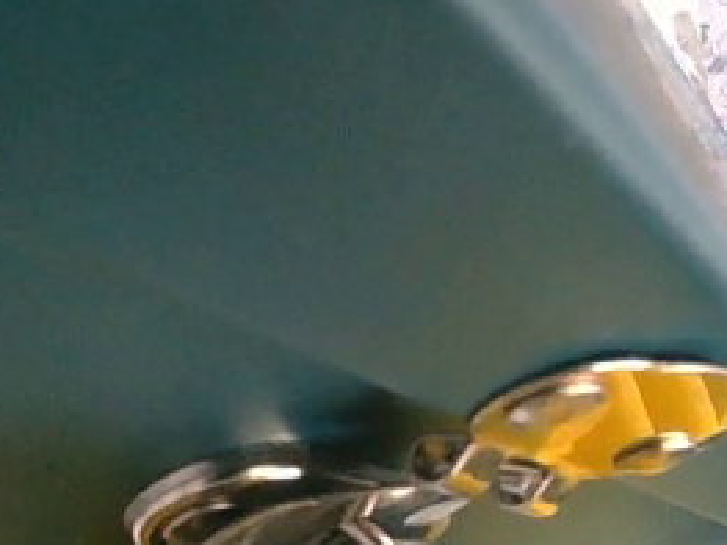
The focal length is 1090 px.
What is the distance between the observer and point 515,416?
6.3 cm

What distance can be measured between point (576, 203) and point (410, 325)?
0.036 feet

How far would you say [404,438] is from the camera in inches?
2.80

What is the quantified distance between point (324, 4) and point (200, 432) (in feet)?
0.115

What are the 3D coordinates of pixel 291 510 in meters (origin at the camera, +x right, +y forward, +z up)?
(-0.005, 0.069, -0.015)

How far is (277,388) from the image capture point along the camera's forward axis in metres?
0.062

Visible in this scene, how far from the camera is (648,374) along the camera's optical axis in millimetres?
63

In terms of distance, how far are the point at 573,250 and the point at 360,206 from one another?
1.2 centimetres

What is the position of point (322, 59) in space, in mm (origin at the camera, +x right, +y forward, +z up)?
(-1, 38, 7)

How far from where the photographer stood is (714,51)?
64.0 centimetres

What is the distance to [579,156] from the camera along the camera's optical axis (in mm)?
46

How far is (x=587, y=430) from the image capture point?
0.066m

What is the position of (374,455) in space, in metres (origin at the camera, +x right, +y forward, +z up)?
(0.001, 0.072, -0.012)

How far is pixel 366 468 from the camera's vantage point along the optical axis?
0.073 m

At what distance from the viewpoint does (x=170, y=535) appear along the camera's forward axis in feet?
0.231
